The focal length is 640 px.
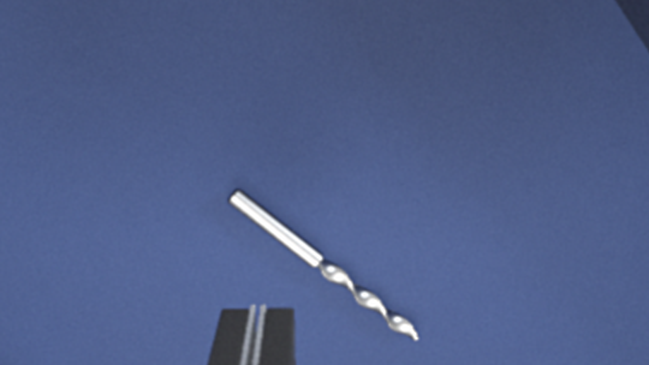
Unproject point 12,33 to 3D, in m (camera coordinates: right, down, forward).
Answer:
(-0.062, -0.030, 0.128)

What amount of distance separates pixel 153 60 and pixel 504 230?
0.272 ft

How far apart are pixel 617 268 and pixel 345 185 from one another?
6.5 cm

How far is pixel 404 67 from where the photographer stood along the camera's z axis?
13.0 cm

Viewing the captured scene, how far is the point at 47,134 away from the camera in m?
0.135

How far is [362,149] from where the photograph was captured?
13.6cm

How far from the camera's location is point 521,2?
0.125 m

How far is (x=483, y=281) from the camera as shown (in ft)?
0.482

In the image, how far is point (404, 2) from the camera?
0.126 m

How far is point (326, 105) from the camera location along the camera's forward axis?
0.436ft

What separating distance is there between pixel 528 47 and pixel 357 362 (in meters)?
0.082

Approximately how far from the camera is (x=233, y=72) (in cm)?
13.1

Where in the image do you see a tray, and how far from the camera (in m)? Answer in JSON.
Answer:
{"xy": [326, 81], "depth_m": 0.131}

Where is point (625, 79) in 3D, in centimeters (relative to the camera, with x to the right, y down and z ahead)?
(6.0, -2.0, 13.0)
